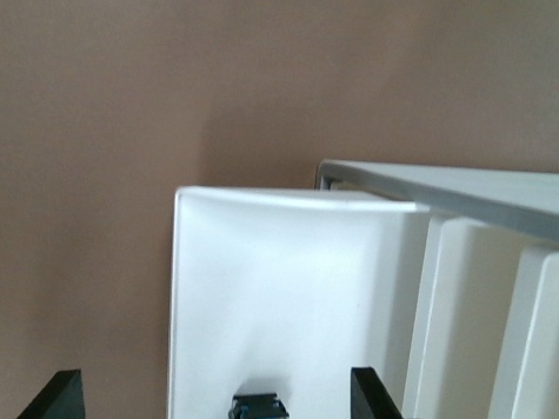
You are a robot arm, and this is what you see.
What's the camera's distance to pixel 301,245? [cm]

31.2 centimetres.

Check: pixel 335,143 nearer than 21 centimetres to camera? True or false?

False.

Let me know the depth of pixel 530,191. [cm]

26.2 centimetres.

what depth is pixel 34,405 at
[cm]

11.9 centimetres.

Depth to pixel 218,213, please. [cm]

28.7 centimetres.

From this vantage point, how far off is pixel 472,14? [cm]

40.5 centimetres.

